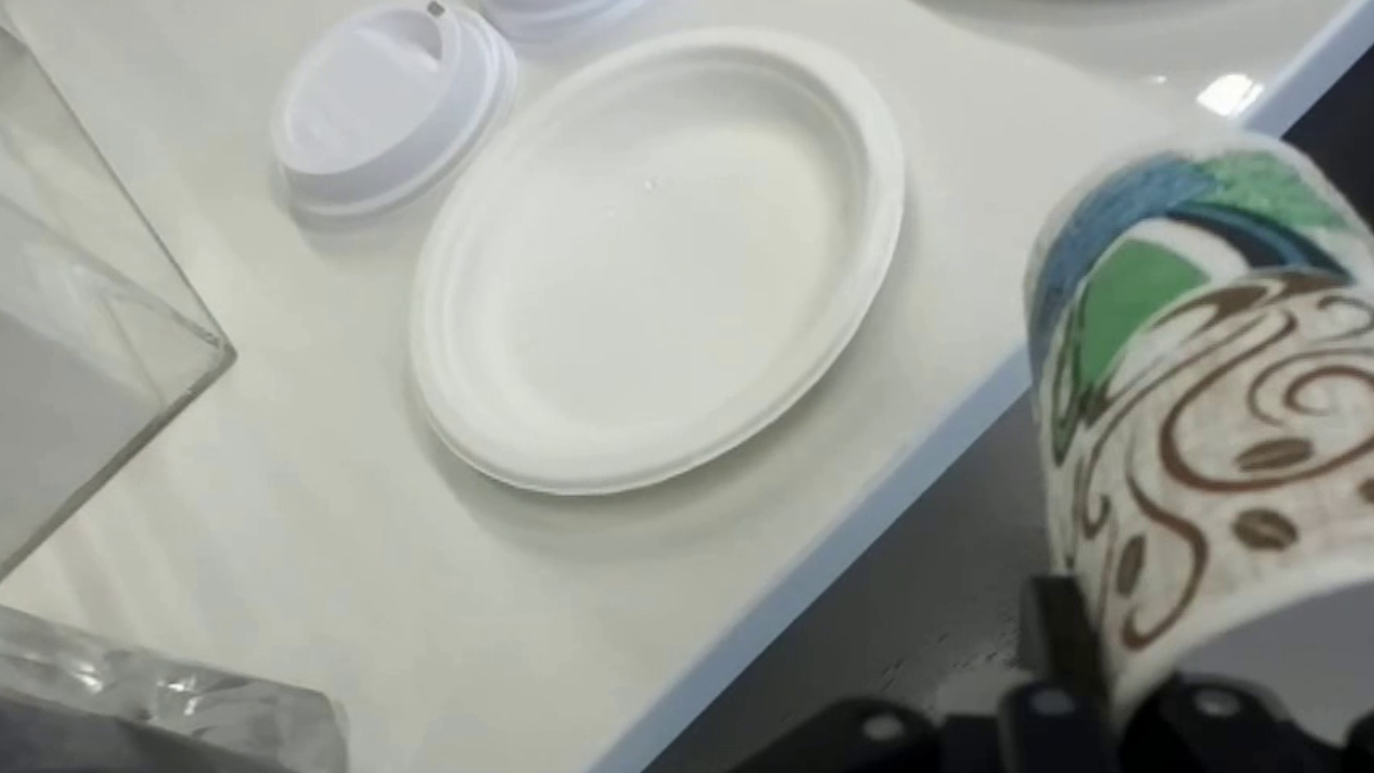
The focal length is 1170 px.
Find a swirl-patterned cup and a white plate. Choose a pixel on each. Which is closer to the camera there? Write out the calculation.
Swirl-patterned cup: at (1330, 536), depth: about 12.4 cm
White plate: at (657, 254), depth: about 33.4 cm
Comparison: 12.4 < 33.4
Closer: swirl-patterned cup
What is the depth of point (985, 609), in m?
0.378
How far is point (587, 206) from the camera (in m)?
0.350
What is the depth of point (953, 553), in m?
0.334
